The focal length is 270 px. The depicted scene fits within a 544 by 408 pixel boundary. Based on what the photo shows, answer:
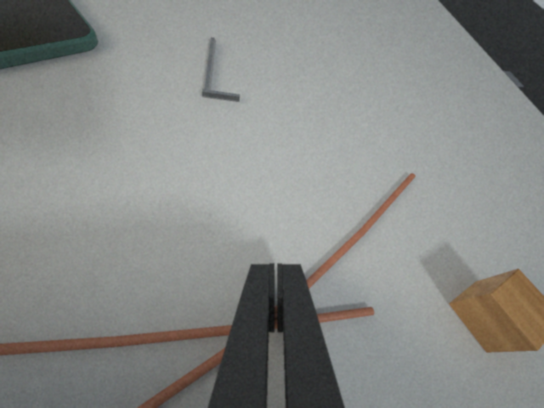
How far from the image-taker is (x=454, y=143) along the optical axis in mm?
186

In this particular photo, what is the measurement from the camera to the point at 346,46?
0.222 metres

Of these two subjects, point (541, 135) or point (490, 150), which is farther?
point (541, 135)

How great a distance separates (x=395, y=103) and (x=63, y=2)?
0.224 meters

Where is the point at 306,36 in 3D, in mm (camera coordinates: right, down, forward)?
(28, -134, 217)

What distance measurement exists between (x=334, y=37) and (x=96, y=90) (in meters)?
0.184

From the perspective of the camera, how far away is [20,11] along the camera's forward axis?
0.153 meters

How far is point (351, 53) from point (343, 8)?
0.075 m

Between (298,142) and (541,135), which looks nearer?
(298,142)

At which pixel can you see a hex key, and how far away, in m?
(209,76), 0.164 m

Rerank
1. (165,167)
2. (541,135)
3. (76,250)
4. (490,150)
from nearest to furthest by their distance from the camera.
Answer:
(76,250), (165,167), (490,150), (541,135)

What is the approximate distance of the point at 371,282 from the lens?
0.399ft

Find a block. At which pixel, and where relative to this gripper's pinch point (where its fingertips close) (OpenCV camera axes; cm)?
(503, 313), offset (8.7, 1.3, 0.0)

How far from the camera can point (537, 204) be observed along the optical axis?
0.560 ft

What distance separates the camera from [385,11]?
272mm

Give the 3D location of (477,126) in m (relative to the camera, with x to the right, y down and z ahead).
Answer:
(0.153, -0.058, 0.201)

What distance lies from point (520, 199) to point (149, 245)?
216mm

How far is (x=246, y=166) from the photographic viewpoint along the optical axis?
0.141 meters

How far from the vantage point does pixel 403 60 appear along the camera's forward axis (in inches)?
9.01
